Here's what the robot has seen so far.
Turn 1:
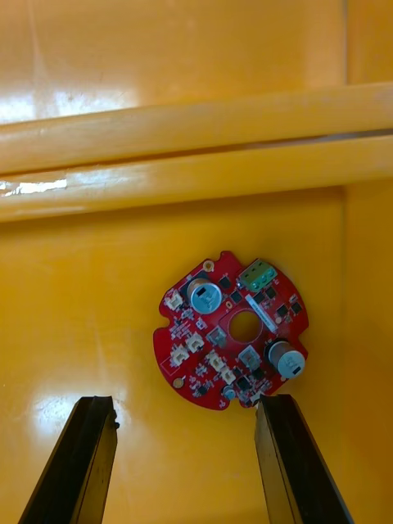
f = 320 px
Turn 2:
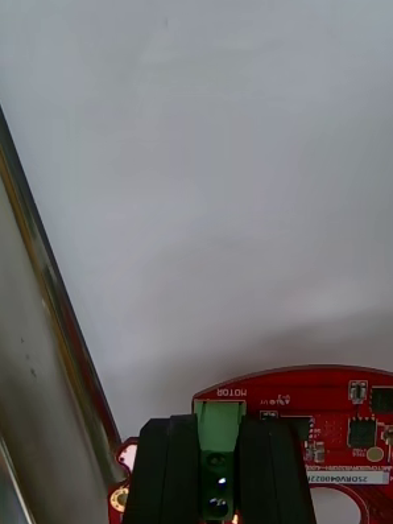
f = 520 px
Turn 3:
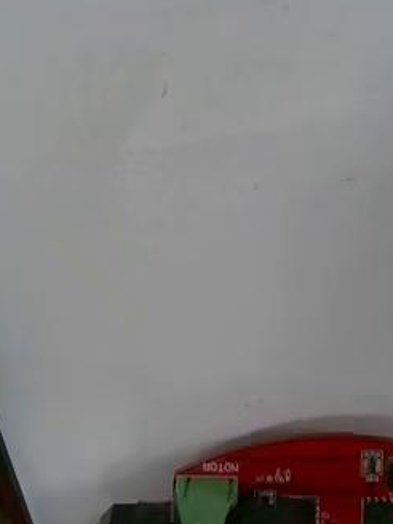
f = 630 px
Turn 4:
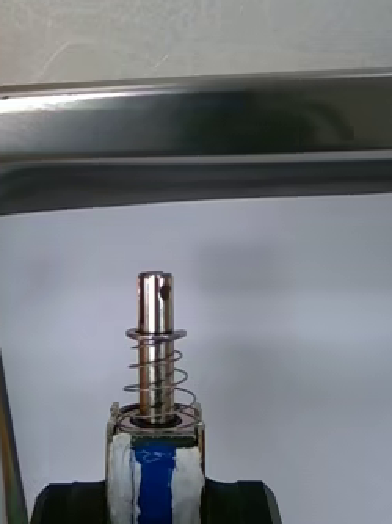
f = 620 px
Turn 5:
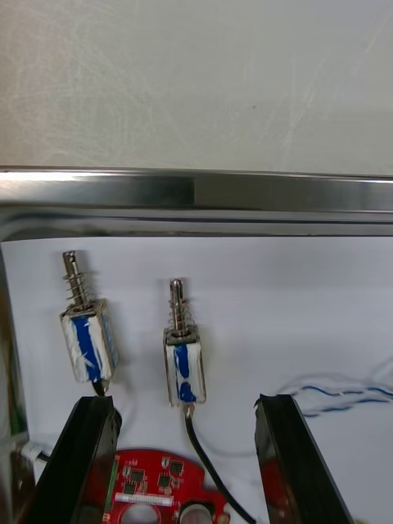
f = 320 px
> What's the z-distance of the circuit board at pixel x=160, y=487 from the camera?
15.7 cm
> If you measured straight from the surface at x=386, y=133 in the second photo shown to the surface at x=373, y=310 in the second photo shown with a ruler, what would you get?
4.7 cm
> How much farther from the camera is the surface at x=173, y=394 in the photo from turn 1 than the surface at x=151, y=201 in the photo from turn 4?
7.3 cm
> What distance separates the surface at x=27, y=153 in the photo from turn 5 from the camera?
12.2 cm
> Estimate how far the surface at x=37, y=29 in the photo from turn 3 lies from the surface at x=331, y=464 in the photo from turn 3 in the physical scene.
9.0 cm
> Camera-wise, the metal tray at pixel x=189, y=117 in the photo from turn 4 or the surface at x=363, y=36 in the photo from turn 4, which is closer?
the metal tray at pixel x=189, y=117 in the photo from turn 4
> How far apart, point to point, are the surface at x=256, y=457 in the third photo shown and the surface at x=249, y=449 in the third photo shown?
0.2 cm
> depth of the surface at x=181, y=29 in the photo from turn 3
10.1 cm
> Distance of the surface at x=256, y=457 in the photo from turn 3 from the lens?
11.4 cm
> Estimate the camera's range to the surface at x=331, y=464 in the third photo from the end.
11.3 cm
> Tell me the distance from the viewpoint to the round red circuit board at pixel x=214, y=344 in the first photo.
18.3 cm
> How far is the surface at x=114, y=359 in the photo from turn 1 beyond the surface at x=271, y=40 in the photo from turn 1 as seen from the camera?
3.6 cm
